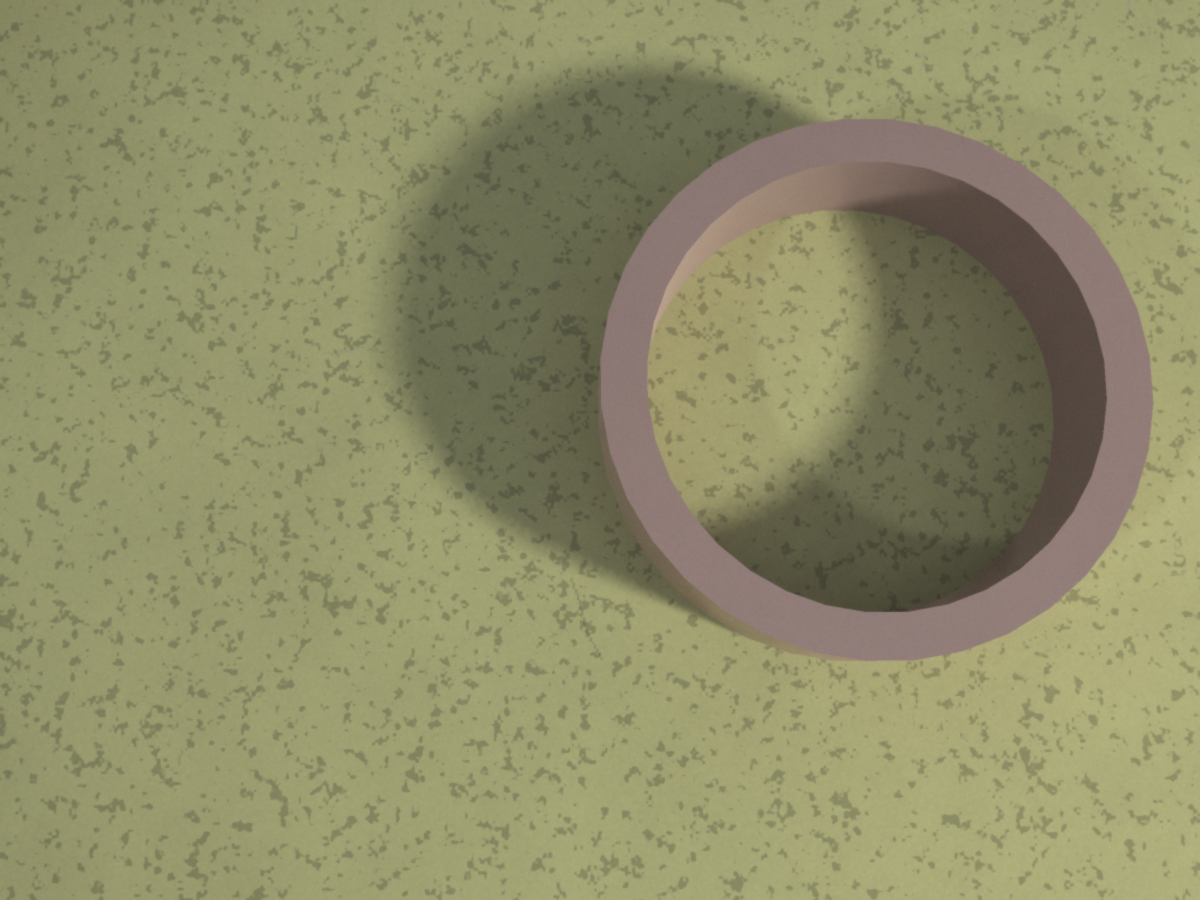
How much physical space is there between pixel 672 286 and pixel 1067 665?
0.319 ft

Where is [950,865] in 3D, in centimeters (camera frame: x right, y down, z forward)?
(6.1, 7.2, 22.4)

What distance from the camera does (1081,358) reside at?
0.222 metres

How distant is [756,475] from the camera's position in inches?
9.21

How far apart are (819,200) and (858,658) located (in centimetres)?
8.5

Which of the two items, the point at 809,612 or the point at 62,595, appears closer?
the point at 809,612

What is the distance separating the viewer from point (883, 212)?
9.50 inches

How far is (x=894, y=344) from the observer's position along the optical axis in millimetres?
238

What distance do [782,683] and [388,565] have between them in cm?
7.3

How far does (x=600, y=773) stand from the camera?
225 millimetres

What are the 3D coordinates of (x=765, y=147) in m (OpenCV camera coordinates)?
(0.028, -0.051, 0.219)

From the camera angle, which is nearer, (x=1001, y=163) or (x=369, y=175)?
(x=1001, y=163)

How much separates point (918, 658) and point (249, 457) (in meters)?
0.121

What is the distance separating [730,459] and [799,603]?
3.7cm

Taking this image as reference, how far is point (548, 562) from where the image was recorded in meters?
0.231

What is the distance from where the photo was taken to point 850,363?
9.36 inches

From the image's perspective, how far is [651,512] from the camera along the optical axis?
0.684 feet

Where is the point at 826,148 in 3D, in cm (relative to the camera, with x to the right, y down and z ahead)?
(3.8, -5.1, 21.9)

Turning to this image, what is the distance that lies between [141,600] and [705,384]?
10.8cm

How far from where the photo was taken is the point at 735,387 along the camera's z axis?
237 mm
